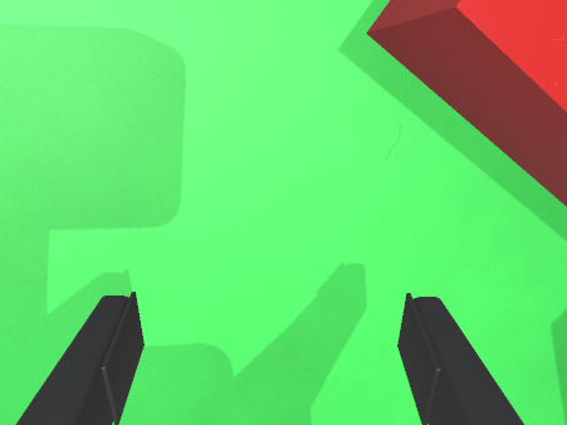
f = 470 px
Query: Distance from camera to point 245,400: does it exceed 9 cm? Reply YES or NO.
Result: YES
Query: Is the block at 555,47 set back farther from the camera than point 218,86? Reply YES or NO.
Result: NO
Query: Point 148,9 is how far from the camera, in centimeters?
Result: 10.3 cm
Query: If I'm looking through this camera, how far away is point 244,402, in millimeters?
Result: 134 mm
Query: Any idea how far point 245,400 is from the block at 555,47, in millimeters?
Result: 111 mm
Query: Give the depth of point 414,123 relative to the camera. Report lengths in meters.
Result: 0.122 m
